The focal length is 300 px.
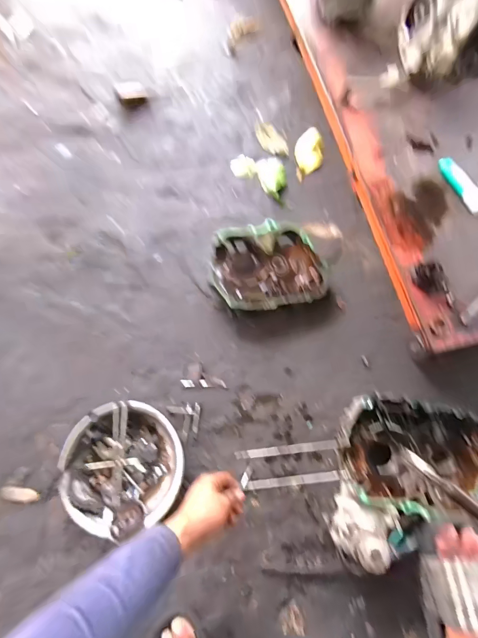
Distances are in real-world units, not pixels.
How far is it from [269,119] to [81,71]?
0.551 metres

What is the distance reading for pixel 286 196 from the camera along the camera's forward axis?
0.738m

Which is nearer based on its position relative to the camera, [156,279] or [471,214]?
[471,214]

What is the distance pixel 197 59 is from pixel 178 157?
0.347m

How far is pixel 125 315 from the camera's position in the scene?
64.5cm

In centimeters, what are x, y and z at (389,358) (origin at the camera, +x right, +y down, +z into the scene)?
(30.7, 8.0, 61.8)

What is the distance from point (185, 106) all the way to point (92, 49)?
36.6 cm

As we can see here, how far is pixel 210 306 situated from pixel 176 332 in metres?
0.090

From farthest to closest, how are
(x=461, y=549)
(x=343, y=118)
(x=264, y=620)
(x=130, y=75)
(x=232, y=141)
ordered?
(x=130, y=75), (x=232, y=141), (x=343, y=118), (x=264, y=620), (x=461, y=549)

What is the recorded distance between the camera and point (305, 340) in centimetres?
62.8

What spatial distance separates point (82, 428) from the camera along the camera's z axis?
0.543 metres

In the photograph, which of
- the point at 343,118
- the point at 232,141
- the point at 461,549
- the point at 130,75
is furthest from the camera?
the point at 130,75

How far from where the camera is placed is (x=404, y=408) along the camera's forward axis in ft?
1.692

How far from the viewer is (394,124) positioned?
22.21 inches

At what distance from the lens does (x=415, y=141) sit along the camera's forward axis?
22.10 inches

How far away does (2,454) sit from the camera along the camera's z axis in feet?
1.912

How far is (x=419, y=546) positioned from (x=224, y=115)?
3.258ft

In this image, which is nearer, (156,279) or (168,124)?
(156,279)

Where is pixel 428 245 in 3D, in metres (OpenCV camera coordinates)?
(0.308, -0.119, 0.493)

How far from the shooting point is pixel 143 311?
2.136ft

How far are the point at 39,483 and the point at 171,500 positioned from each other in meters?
0.259

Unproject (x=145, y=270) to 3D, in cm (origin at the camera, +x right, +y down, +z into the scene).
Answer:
(-20.9, -10.7, 67.8)

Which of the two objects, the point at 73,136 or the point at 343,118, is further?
the point at 73,136
